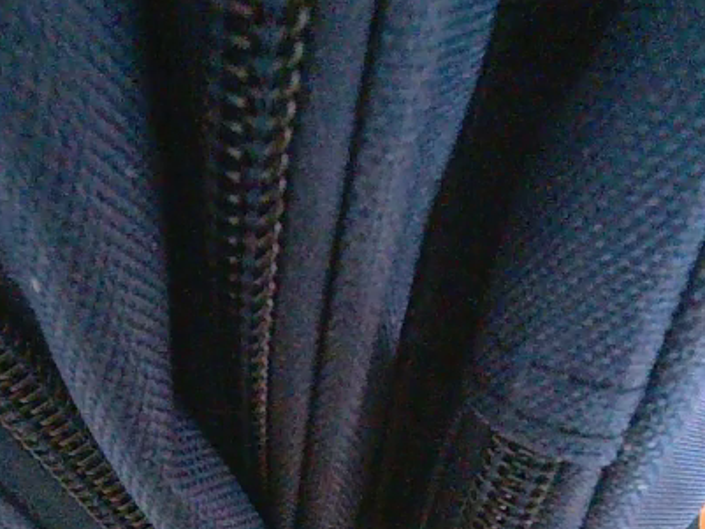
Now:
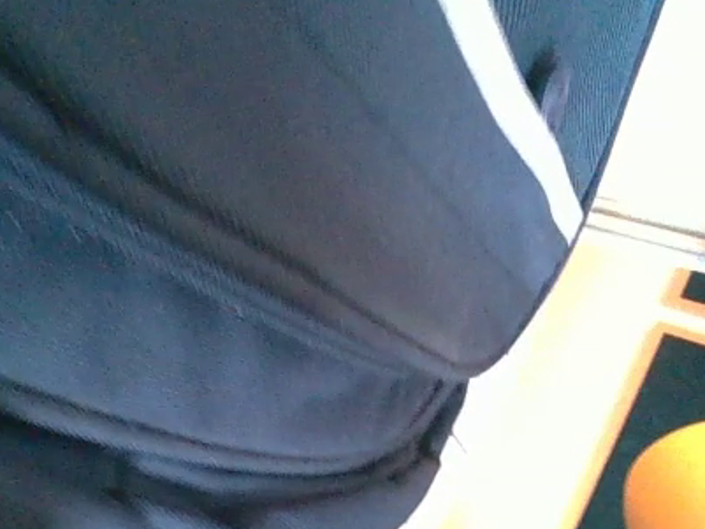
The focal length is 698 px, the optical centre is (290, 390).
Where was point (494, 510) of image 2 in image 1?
out of view
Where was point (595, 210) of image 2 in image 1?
hidden
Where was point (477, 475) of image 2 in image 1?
hidden
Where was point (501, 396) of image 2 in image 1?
hidden
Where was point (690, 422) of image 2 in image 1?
out of view
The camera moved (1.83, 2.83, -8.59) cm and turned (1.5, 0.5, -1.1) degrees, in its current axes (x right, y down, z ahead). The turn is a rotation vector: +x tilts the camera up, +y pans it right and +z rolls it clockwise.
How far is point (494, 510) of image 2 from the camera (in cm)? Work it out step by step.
In image 1: out of view, so can't triangulate
Depth ≈ 73.2 cm
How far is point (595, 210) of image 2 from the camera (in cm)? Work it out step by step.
In image 1: hidden, so can't triangulate
Depth ≈ 78.0 cm
